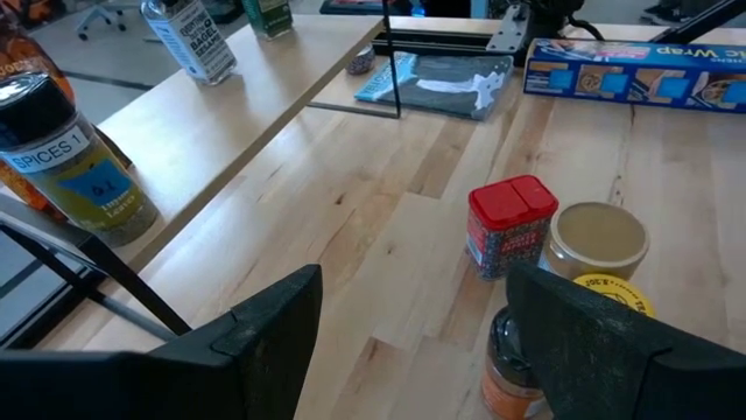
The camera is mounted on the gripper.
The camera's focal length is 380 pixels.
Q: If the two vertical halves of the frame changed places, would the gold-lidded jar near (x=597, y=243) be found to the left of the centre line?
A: Yes.
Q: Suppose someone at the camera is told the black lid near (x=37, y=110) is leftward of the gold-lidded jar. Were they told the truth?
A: Yes.
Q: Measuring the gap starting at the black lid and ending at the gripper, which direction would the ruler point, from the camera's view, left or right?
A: Right.
